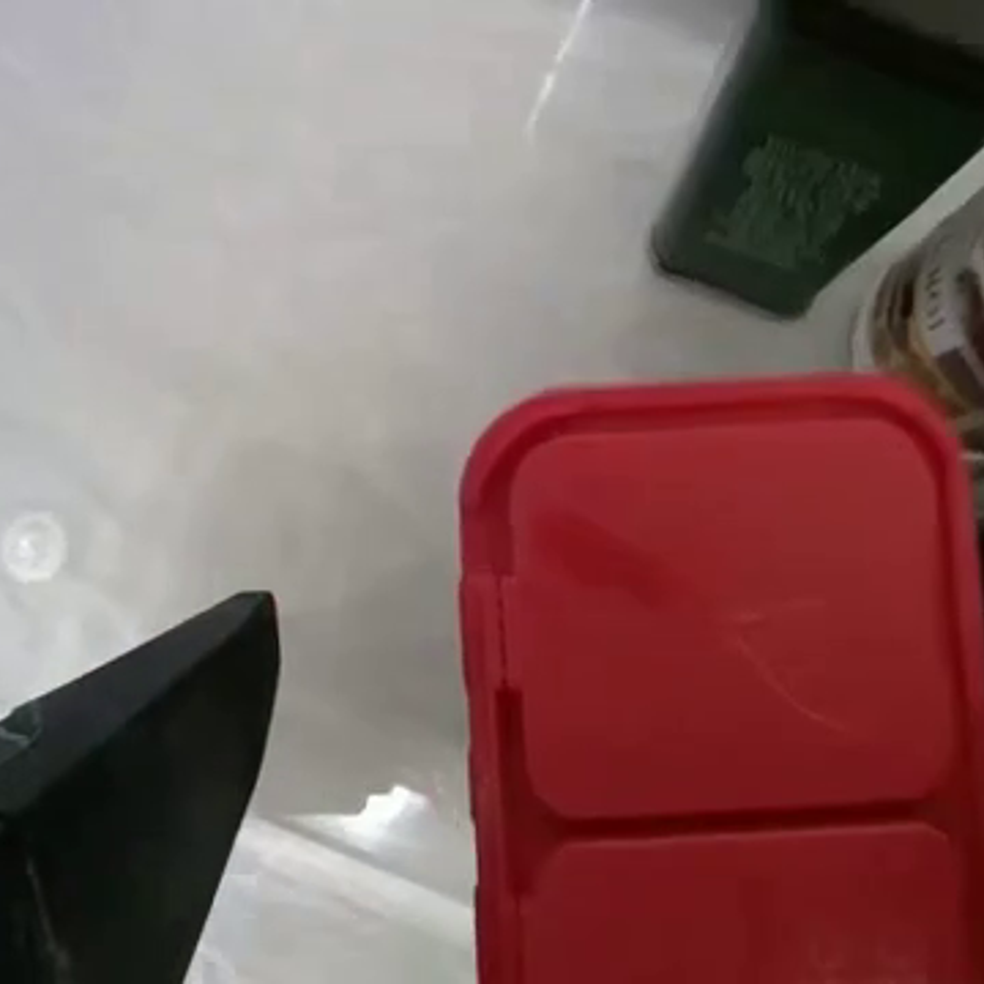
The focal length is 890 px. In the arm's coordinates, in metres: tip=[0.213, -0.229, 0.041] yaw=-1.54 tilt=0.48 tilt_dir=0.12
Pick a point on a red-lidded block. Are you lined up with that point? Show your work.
Red-lidded block: pixel (725, 684)
Going straight down, the gripper lands at: (597, 641)
Offset right in the picture ≈ 0.008 m
Offset up in the picture ≈ -0.002 m
Picture right, in the arm's axes = (cos(yaw), sin(yaw)) = (cos(-1.54), sin(-1.54)) = (0.031, -1.000)
Picture up, in the arm's axes = (-sin(yaw), cos(yaw)) = (1.000, 0.031)
Move = offset right · picture right + offset up · picture up = 0.008 · (0.031, -1.000) + (-0.002) · (1.000, 0.031) = (-0.002, -0.008) m
Target = tip + move = (0.213, -0.229) + (-0.002, -0.008) = (0.211, -0.237) m
Distance to move = √((-0.002)² + (-0.008)²) = 0.008 m
Lined up (within 0.02 m)? 0.008 < 0.02, so yes
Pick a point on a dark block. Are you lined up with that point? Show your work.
Dark block: pixel (791, 165)
Going straight down, the gripper lands at: (597, 641)
Offset right in the picture ≈ 0.025 m
Offset up in the picture ≈ 0.060 m
Picture right, in the arm's axes = (cos(yaw), sin(yaw)) = (cos(-1.54), sin(-1.54)) = (0.031, -1.000)
Picture up, in the arm's axes = (-sin(yaw), cos(yaw)) = (1.000, 0.031)
Move = offset right · picture right + offset up · picture up = 0.025 · (0.031, -1.000) + 0.060 · (1.000, 0.031) = (0.061, -0.023) m
Target = tip + move = (0.213, -0.229) + (0.061, -0.023) = (0.274, -0.252) m
Distance to move = √(0.061² + (-0.023)²) = 0.065 m
Lined up (within 0.02 m)? 0.065 ≥ 0.02, so no
